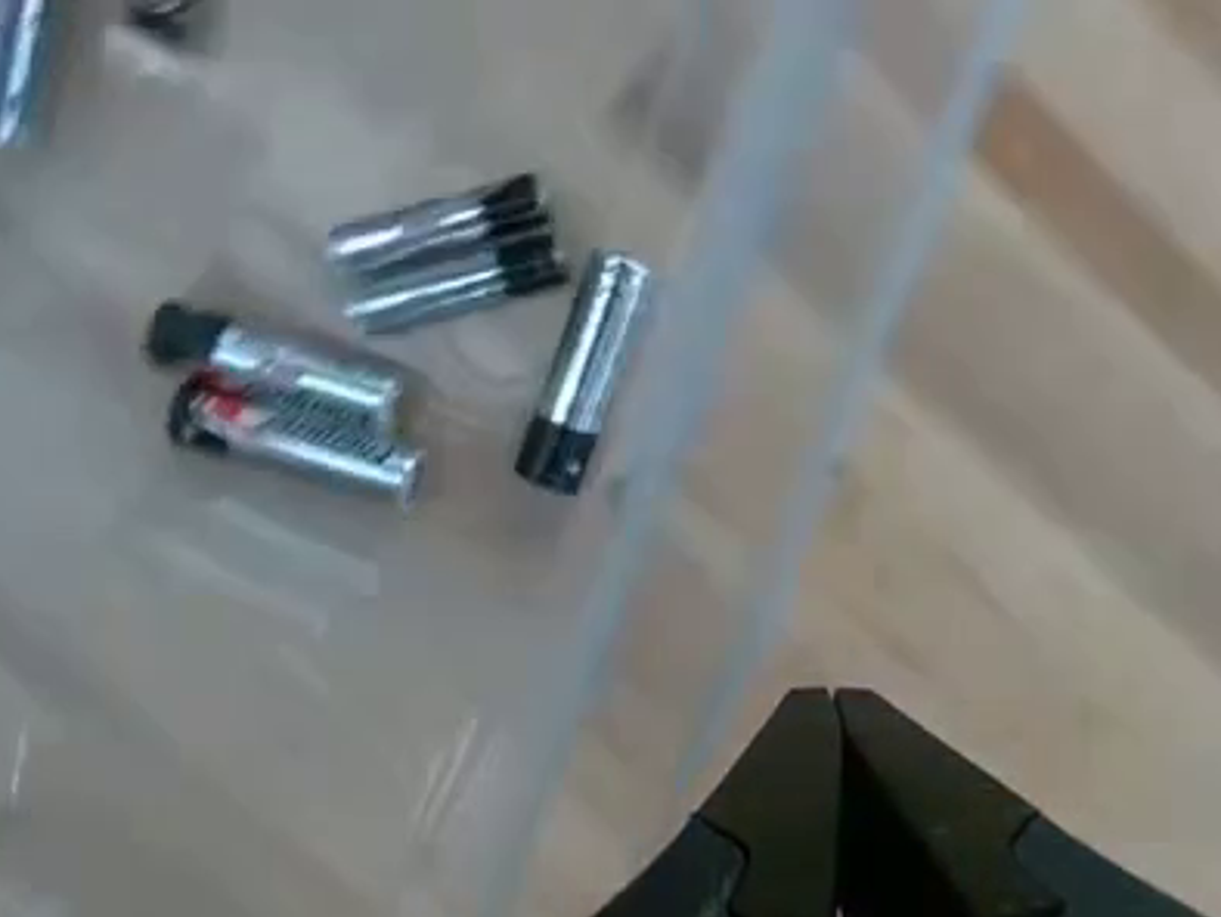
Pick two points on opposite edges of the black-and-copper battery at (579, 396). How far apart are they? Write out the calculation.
Real size ≈ 5.0 cm
Edge pixels: (547, 488), (630, 257)
Size in the image = √((630 − 547)² + (488 − 257)²) = 245 px
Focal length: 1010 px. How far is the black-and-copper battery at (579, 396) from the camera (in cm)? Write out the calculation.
Depth = focal length × real size ÷ size in the image = 1010 × 5.0 ÷ 245 = 20.6 cm
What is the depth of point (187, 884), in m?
0.231
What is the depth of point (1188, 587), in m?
0.219
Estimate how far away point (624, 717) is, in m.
0.224
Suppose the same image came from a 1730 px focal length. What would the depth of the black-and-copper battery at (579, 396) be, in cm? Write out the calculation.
Depth = focal length × real size ÷ size in the image = 1730 × 5.0 ÷ 245 = 35.3 cm
